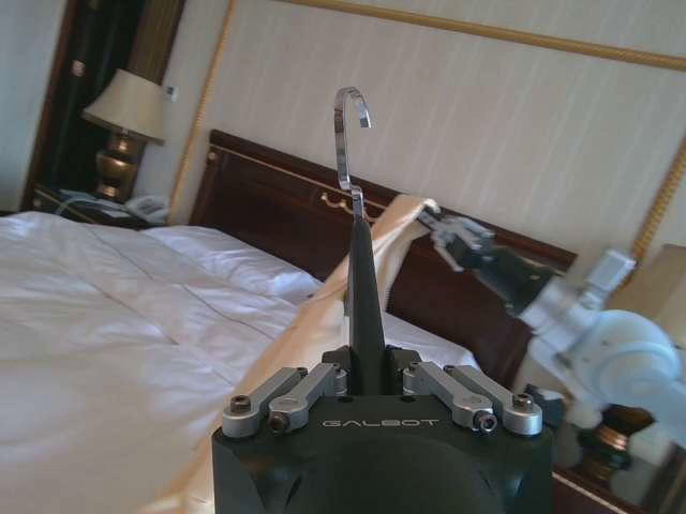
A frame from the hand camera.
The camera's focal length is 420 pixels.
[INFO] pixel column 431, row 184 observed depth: 193 cm
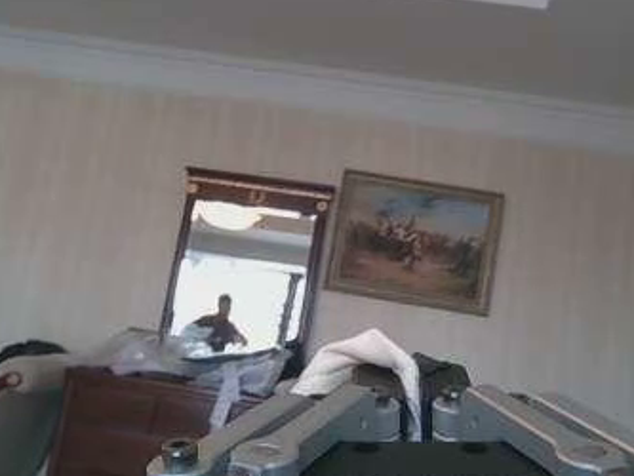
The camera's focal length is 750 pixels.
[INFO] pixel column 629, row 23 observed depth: 280 cm
